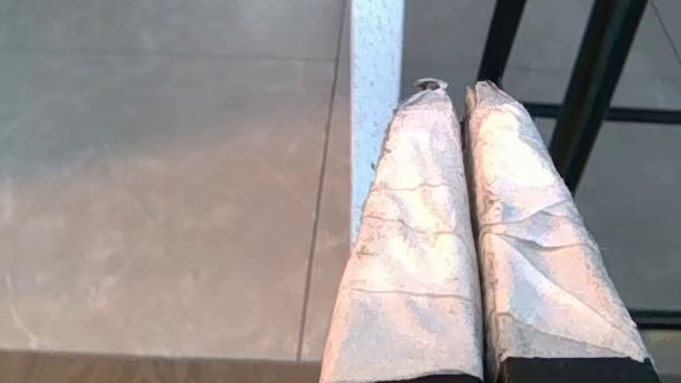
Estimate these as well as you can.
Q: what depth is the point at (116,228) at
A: Approximately 3.4 feet.
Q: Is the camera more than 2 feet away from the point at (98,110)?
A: Yep.
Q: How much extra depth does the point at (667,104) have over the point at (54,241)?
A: Approximately 0.7 feet.
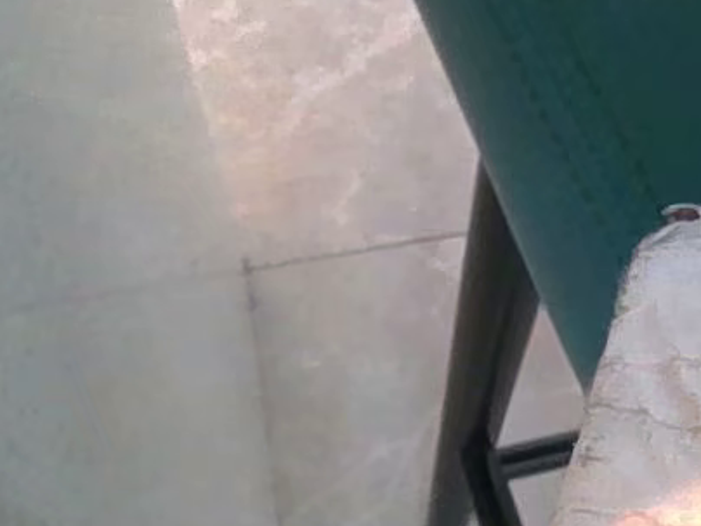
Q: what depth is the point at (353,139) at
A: Approximately 3.5 feet.
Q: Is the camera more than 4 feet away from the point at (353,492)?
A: Nope.
